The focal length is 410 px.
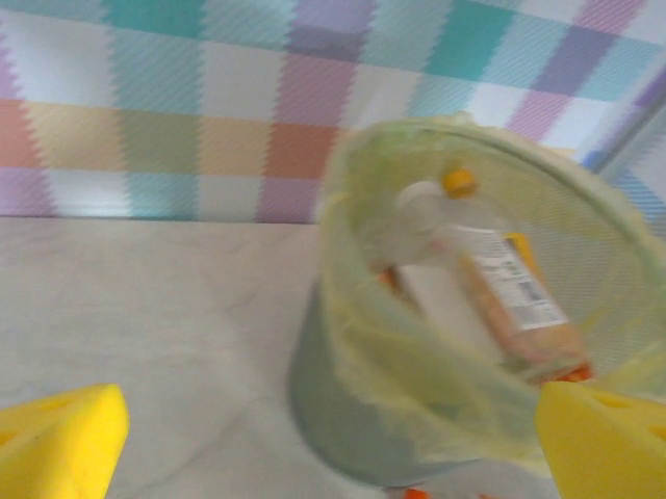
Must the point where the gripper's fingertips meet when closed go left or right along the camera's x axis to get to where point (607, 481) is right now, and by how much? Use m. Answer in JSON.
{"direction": "right", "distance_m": 0.049}

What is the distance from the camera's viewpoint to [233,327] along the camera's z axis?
49.2 centimetres

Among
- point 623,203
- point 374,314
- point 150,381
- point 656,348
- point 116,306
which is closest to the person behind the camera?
point 374,314

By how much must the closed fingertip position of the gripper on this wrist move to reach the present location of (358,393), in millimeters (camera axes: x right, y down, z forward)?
(19, 57, 170)

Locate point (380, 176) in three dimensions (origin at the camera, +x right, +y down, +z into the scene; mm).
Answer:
(47, -66, 364)

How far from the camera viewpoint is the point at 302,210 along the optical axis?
0.64m

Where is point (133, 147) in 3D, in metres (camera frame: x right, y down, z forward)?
(-0.231, -0.124, 0.485)

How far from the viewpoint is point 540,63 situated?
0.54 meters

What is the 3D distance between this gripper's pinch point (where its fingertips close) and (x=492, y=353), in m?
0.18

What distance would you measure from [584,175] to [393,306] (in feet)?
0.86

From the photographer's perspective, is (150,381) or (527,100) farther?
(527,100)

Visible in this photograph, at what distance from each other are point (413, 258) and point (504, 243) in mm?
69

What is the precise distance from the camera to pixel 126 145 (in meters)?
0.48

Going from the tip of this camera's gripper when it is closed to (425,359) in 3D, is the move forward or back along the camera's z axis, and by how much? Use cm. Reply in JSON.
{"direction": "forward", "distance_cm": 12.3}

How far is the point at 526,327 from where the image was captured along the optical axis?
241 mm

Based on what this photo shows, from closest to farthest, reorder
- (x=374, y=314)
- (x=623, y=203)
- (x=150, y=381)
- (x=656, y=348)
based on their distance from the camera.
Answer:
1. (x=374, y=314)
2. (x=656, y=348)
3. (x=623, y=203)
4. (x=150, y=381)

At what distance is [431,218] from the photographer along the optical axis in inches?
11.68

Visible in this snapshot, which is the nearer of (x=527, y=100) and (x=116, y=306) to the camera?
(x=116, y=306)

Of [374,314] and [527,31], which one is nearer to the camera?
[374,314]

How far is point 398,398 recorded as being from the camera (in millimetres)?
243

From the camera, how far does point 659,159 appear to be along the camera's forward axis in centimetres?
66.2

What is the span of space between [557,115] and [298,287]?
0.47 m

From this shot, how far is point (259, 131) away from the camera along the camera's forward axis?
1.682ft

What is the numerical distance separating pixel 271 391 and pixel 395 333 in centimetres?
27.8

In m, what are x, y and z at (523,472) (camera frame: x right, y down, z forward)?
(0.227, 0.255, 0.466)

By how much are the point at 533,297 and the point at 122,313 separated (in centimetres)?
42.4

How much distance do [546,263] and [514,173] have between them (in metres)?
0.09
